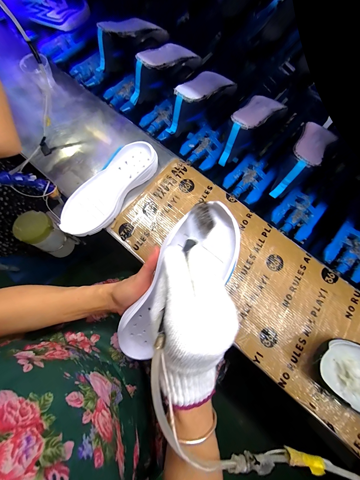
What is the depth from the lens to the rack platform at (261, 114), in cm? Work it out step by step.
Opposite edges: (230, 118), (286, 107)
Real span across the view ≈ 13.1 cm
Span in pixels = √((286 - 230)² + (118 - 107)²) = 57 px
Focal length ≈ 200 px
Distance = focal length × real span / span in pixels = 200 × 13.1 / 57 = 46.0 cm
